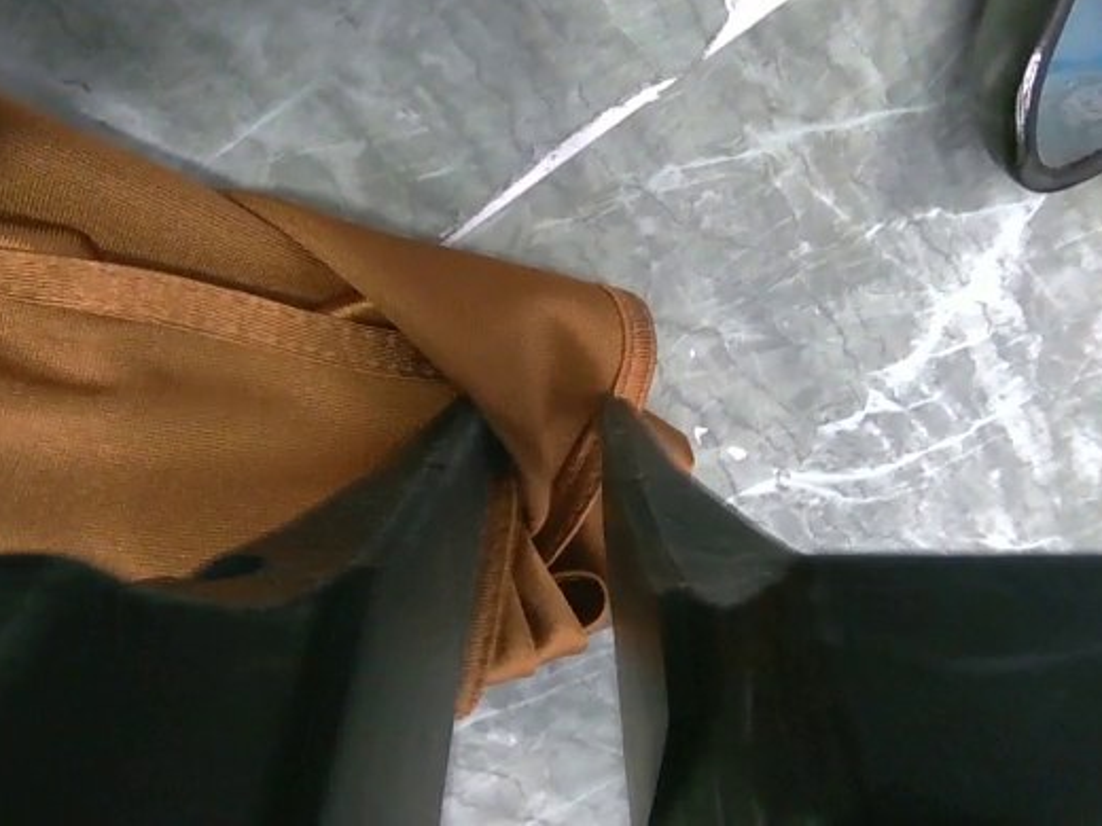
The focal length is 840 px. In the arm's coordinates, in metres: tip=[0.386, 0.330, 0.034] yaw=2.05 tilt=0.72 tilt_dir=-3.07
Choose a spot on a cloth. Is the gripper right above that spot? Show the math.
Cloth: pixel (138, 361)
Where the gripper would land: (539, 413)
Gap right in the picture ≈ -0.065 m
Gap up in the picture ≈ 0.014 m
Picture right, in the arm's axes = (cos(yaw), sin(yaw)) = (cos(2.05), sin(2.05)) = (-0.461, 0.887)
Picture up, in the arm's axes = (-sin(yaw), cos(yaw)) = (-0.887, -0.461)
Move = gap right × picture right + gap up × picture up = -0.065 × (-0.461, 0.887) + 0.014 × (-0.887, -0.461) = (0.018, -0.064) m
New position = tip + move = (0.386, 0.330) + (0.018, -0.064) = (0.404, 0.266) m
Distance to move = √(0.018² + (-0.064)²) = 0.066 m
Lined up (within 0.02 m)? 0.066 ≥ 0.02, so no
